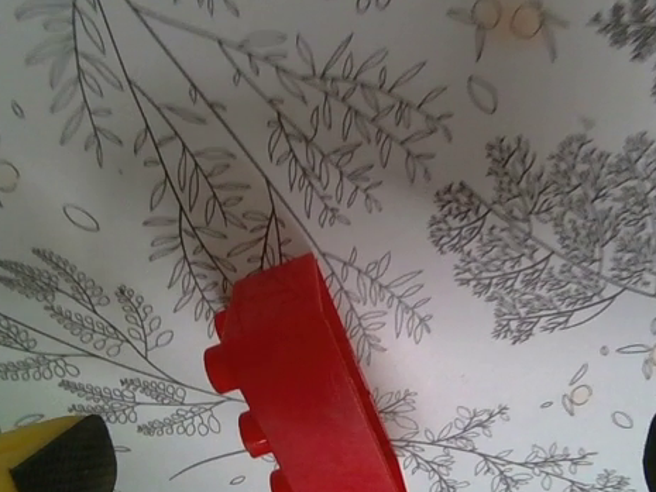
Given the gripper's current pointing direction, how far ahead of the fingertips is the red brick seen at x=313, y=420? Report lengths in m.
The red brick seen at x=313, y=420 is 0.008 metres ahead.
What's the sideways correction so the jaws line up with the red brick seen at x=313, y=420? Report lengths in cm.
1.2 centimetres to the left to line up with the red brick seen at x=313, y=420.
